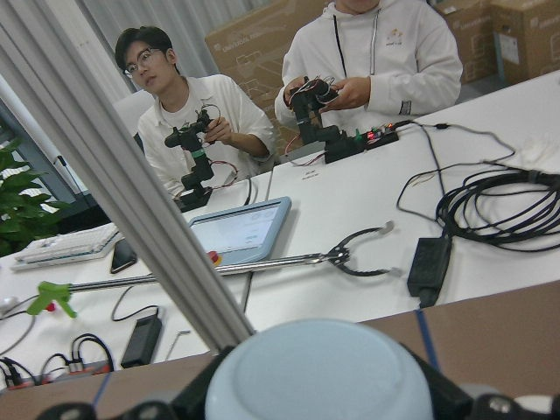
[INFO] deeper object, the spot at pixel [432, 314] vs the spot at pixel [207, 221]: The spot at pixel [207, 221].
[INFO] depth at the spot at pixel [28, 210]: 2626 mm.
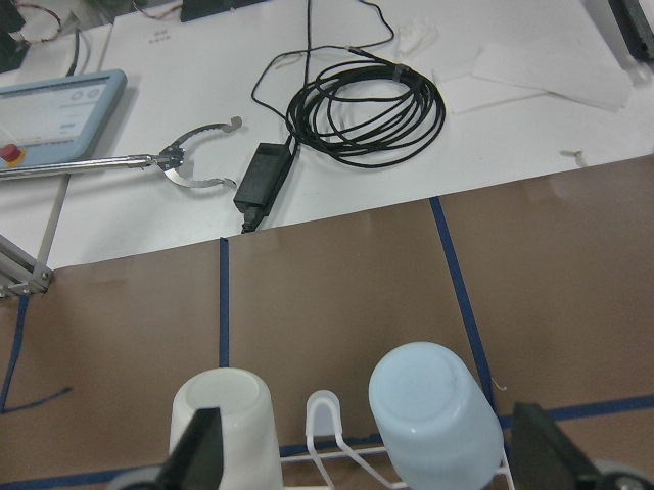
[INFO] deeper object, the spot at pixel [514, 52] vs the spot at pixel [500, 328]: The spot at pixel [514, 52].
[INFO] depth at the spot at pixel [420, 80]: 685 mm.
